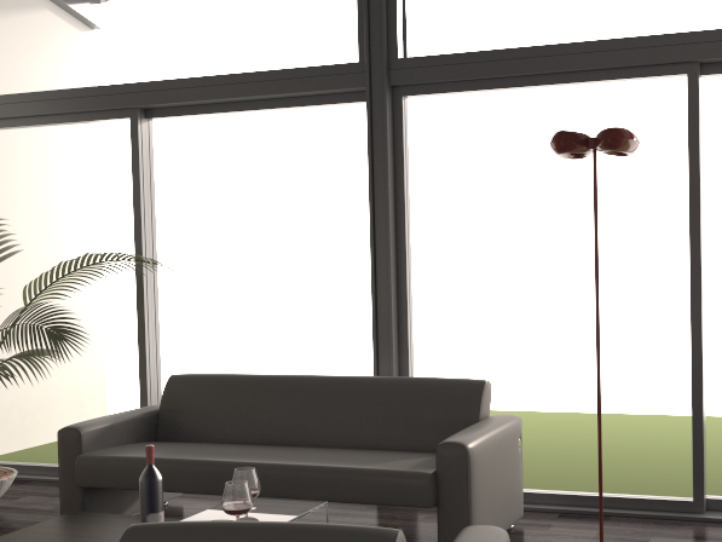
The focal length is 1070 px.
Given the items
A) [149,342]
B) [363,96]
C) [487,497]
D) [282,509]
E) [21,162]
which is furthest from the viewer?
[21,162]

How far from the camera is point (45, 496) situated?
623 centimetres

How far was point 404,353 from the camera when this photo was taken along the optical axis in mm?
5751

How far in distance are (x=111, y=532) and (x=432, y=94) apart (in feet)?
9.07

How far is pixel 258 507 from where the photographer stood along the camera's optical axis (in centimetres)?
419

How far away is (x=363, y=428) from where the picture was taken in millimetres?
5240

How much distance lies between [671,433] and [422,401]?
10.2ft

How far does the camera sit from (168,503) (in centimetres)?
591

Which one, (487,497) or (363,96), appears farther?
(363,96)

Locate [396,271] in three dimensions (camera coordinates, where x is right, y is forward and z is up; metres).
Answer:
(0.19, 5.75, 0.00)

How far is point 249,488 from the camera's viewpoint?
3928 millimetres

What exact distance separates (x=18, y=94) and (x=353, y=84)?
223cm

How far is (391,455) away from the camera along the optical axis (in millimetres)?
4856

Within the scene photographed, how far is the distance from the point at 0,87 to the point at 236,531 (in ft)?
20.1

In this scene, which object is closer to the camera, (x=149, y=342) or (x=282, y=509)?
(x=282, y=509)

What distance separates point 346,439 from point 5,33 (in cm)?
433

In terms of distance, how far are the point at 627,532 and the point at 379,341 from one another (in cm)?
166

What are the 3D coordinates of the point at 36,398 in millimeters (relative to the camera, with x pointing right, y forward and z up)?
(-2355, 8023, -936)

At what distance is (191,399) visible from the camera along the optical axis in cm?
569

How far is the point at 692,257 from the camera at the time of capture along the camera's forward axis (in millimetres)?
5110

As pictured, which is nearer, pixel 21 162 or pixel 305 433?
pixel 305 433

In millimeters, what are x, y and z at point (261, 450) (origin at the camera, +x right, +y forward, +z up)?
(-464, 5085, -848)

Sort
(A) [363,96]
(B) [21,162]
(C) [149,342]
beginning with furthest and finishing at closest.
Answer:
(B) [21,162], (C) [149,342], (A) [363,96]
